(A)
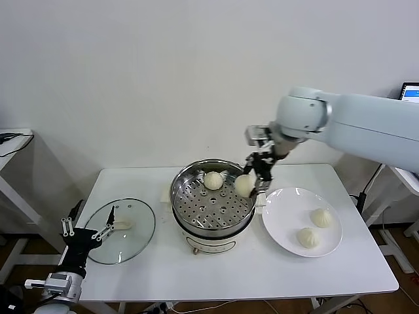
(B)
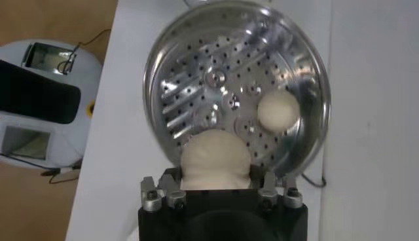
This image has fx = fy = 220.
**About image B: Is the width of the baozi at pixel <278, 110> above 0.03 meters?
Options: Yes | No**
Yes

